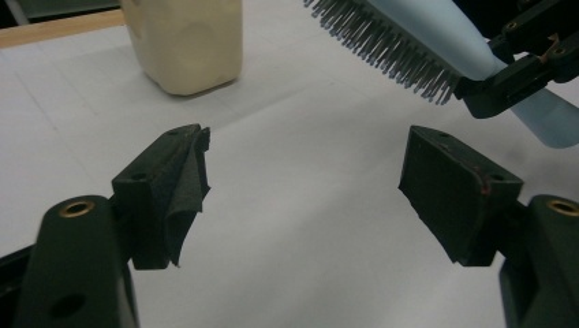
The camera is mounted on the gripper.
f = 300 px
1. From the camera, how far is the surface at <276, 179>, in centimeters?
Approximately 21.5 cm.
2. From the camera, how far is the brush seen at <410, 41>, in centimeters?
Approximately 14.3 cm.
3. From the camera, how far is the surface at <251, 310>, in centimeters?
Approximately 15.2 cm.
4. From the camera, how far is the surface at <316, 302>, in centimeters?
Approximately 15.9 cm.
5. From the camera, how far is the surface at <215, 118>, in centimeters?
Approximately 25.5 cm.
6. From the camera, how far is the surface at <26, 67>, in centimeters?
Approximately 27.6 cm.
